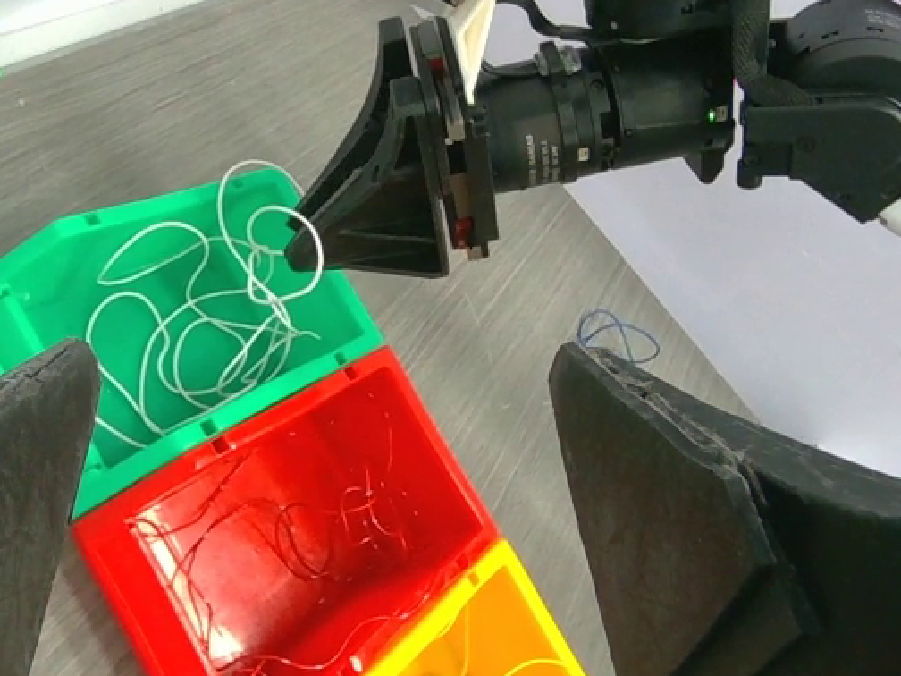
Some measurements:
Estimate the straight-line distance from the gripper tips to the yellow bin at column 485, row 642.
about 351 millimeters

